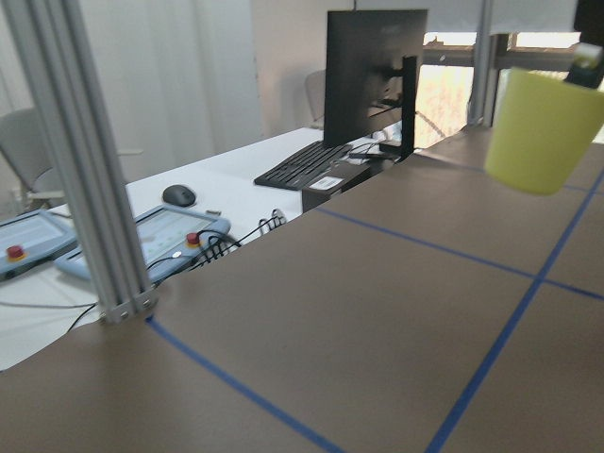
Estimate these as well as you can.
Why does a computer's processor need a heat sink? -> A heat sink draws heat away from the processor so it doesn't overheat.
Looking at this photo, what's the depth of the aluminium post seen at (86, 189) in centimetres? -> 47.1
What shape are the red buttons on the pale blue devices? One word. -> Round
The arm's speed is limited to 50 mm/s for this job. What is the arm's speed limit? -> The arm's speed limit is 50 mm/s.
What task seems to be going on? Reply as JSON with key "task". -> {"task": "handling a yellow object above a table"}
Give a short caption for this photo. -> Brown tabletop beside a computer desk
